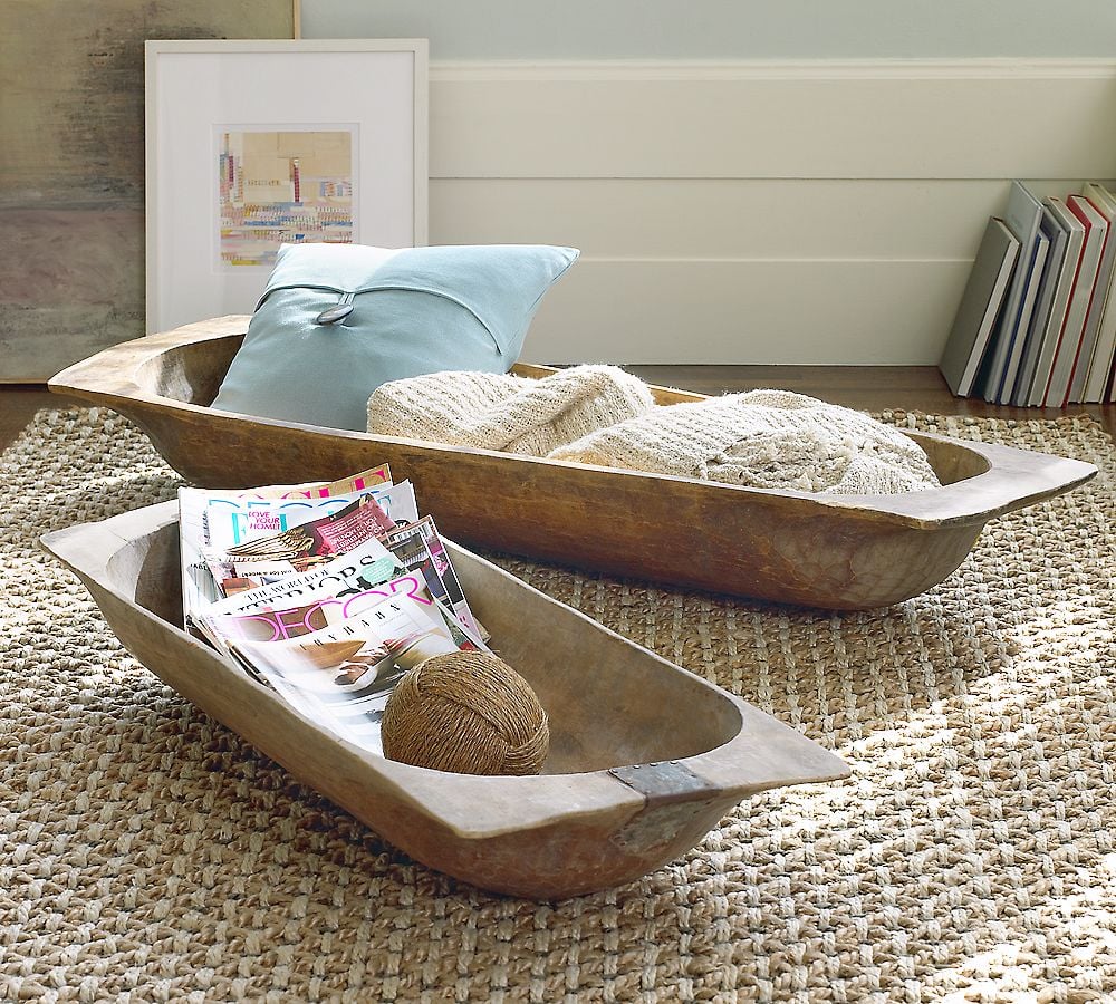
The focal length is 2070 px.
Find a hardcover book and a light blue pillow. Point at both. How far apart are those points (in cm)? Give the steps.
Hardcover book: pixel (1018, 288), depth ≈ 330.2 cm
Light blue pillow: pixel (381, 321), depth ≈ 265.1 cm
Offset across the image ≈ 96.7 cm
Depth offset = 330.2 − 265.1 = 65.1 cm
Total distance = √(offset across the image² + depth offset²) = √(96.7² + 65.1²) = 116.6 cm
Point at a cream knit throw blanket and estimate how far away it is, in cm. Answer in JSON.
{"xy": [763, 444], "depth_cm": 228.3}
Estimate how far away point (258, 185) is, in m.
3.377
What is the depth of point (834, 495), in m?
2.199
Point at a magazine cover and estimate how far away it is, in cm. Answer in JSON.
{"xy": [353, 664], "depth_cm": 201.9}
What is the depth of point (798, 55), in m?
3.409
